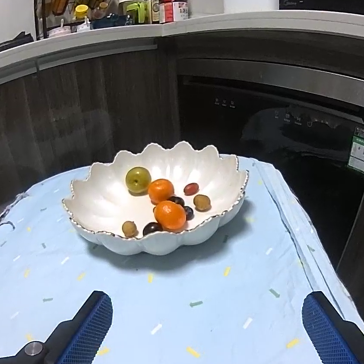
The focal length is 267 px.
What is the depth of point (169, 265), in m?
0.343
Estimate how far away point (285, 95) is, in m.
0.506
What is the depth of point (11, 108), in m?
0.483
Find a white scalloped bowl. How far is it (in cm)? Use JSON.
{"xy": [103, 199], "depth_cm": 44.8}
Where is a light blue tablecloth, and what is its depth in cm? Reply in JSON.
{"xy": [185, 291], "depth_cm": 30.7}
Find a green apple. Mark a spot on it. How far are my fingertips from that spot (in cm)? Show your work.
Where the fingertips would meet: pixel (209, 290), depth ≈ 12.9 cm
Green apple: pixel (139, 179), depth ≈ 45.7 cm
Ahead = object depth - fingertip depth = 45.7 - 12.9 = 32.8 cm
Right of the fingertips ≈ -12.0 cm
Down from the fingertips ≈ -10.3 cm
Straight-line distance = sqrt(ahead^2 + right^2 + down^2) = sqrt(32.8^2 + (-12.0)^2 + (-10.3)^2) = 36.4 cm
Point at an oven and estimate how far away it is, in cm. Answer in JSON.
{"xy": [290, 127], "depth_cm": 53.3}
